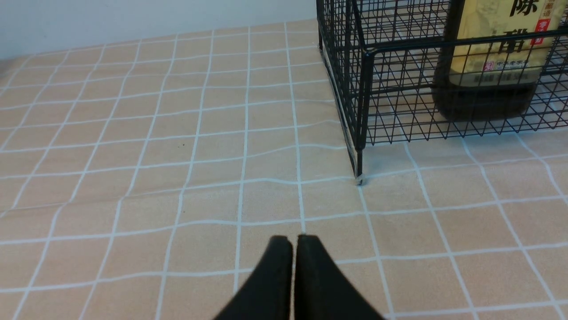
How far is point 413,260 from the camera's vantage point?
270 mm

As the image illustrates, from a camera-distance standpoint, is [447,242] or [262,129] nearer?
[447,242]

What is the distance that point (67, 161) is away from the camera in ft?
1.24

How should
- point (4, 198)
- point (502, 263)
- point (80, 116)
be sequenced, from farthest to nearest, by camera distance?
point (80, 116) > point (4, 198) > point (502, 263)

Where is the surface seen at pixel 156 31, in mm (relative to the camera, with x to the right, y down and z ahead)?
(-182, -189, 569)

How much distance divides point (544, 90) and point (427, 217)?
0.22 metres

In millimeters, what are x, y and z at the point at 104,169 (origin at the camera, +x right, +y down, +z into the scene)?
(-165, 4, 366)

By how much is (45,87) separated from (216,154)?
27.0cm

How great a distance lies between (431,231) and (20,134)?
0.41m

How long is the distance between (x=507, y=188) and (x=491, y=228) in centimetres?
4.7

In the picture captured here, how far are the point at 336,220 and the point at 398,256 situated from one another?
2.03 inches

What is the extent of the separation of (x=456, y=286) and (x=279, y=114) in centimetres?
23.1

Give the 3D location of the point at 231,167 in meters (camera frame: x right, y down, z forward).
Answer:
(-0.048, 0.002, 0.353)

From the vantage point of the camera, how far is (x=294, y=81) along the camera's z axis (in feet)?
1.50

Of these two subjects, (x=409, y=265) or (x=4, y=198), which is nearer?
(x=409, y=265)

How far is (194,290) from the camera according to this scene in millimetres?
265

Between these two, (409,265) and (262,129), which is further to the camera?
(262,129)

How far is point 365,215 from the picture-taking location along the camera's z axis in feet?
0.99

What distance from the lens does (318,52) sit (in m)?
0.50

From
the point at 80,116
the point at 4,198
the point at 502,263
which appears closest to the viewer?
the point at 502,263

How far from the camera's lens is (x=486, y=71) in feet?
0.99

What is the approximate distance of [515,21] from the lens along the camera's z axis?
276mm

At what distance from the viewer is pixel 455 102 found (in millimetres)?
324
